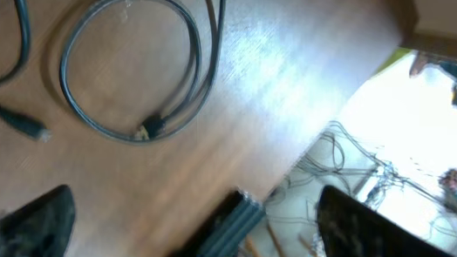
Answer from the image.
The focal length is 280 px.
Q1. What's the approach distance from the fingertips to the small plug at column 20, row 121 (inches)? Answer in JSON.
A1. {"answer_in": 6}

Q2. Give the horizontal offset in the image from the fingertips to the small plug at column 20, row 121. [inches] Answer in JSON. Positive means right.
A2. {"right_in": -6}

